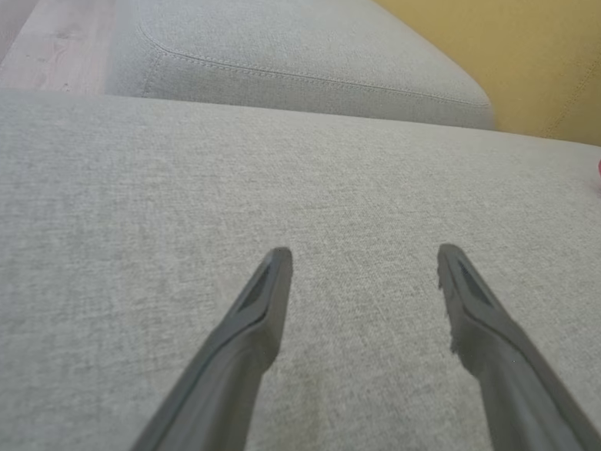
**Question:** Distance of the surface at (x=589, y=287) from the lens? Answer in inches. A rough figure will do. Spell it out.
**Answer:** Seven inches.

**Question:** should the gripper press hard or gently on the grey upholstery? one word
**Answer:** Gently

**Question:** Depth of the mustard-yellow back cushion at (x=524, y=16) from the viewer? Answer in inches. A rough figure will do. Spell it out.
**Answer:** Twenty-three inches.

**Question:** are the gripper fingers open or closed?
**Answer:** Open

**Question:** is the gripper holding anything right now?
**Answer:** No, it's empty

